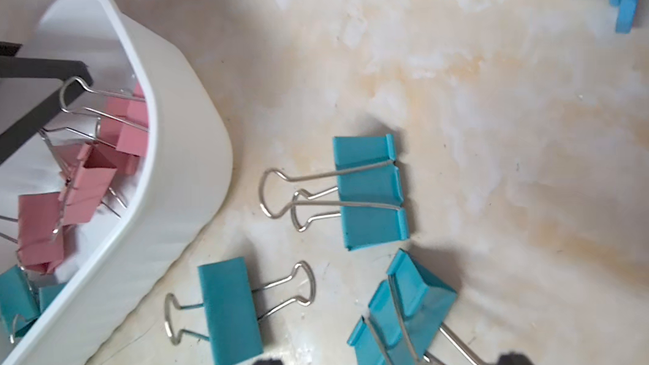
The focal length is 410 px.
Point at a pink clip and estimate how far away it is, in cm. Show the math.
Pixel: (92, 173)
Edge pixels: (67, 224), (102, 153)
Size in pixels = sqrt((102 - 67)^2 + (224 - 153)^2) = 79 px
Actual size ≈ 5.0 cm
Distance = focal length * actual size / size in pixels = 410 * 5.0 / 79 = 25.9 cm
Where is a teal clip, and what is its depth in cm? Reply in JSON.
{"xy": [370, 214], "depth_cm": 19.6}
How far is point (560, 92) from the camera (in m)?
0.185
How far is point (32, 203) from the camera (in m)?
0.299
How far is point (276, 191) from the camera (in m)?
0.243
